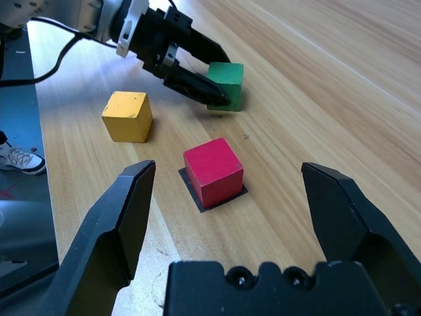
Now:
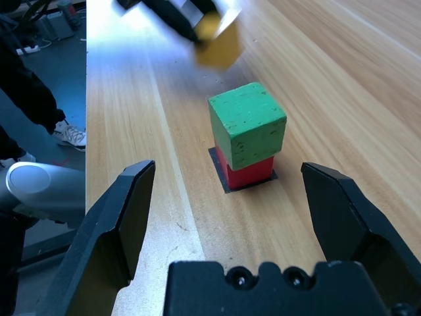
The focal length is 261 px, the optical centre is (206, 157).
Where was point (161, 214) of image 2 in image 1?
hidden
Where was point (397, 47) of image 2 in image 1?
[334, 61]
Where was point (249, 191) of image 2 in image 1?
[223, 207]
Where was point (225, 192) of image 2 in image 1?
[201, 212]
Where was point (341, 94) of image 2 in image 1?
[293, 106]
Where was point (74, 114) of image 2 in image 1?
[16, 135]
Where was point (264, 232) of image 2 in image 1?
[242, 245]
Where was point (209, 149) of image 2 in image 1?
[179, 171]
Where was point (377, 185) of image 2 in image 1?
hidden
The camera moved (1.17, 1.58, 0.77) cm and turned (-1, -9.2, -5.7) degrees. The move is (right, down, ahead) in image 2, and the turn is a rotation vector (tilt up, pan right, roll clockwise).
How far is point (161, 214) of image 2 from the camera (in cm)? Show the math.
Same point in image 1: hidden, so can't triangulate
Depth: about 22.6 cm
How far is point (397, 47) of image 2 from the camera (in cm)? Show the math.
Same point in image 1: (334, 61)
Lens distortion: small
Corrected for the turn = (334, 61) rotated by (1, 9.2, 5.7) degrees = (403, 62)
Disparity in y = 62 - 47 = 15 px
Pixels from centre = 62 - 157 = -95 px
Depth = (focal length * move down - pixels from centre * move ahead) / disparity = (261 * 1.58 - (-95) * 0.77) / 15 = (412.38 - (-73.15)) / 15 = 485.53 / 15 = 32.4 cm
